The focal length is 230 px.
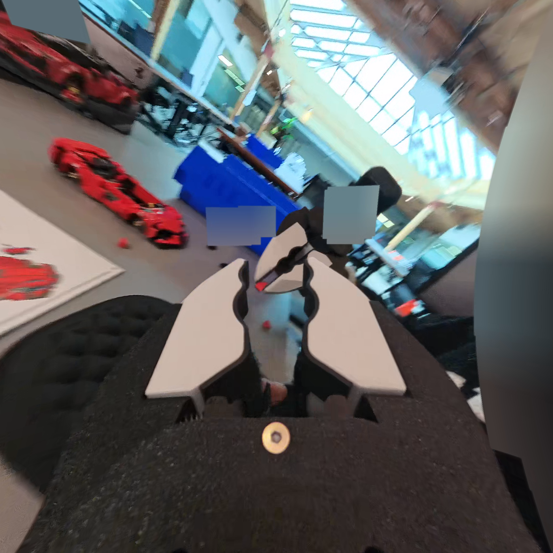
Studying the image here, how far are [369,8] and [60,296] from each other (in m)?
4.699

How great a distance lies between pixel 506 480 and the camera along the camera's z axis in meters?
0.158

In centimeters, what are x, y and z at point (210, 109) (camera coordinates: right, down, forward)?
(-106.5, -269.7, 375.6)

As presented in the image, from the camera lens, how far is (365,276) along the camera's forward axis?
410.6 cm

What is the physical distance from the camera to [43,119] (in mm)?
343

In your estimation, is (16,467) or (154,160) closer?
(16,467)

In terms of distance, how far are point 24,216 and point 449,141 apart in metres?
5.768

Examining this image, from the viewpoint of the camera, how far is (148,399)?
61 mm

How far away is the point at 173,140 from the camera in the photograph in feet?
12.302

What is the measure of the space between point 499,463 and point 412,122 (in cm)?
622.8

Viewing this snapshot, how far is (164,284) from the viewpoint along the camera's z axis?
0.799 feet

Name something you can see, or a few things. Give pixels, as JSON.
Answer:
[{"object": "partly built red Lego car", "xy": [119, 191]}]

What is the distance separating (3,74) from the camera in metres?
0.374

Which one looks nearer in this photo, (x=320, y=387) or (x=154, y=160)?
(x=320, y=387)

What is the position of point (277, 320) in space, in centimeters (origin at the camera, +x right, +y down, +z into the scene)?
(0.1, 6.3, 32.8)

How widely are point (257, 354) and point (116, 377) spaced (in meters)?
0.193

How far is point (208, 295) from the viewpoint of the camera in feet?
0.320
